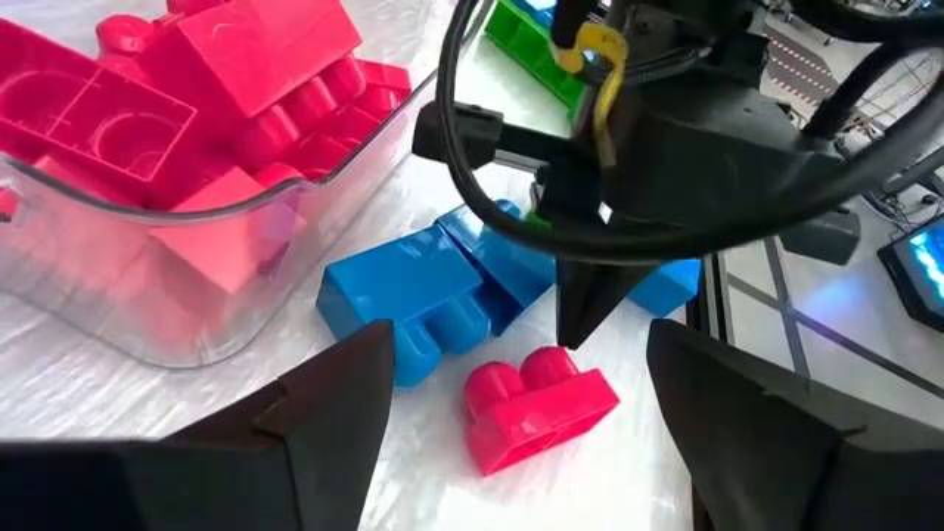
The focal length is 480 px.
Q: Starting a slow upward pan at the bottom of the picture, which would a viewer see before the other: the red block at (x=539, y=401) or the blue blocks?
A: The red block.
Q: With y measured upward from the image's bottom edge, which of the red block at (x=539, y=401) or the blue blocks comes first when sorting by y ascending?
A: The red block.
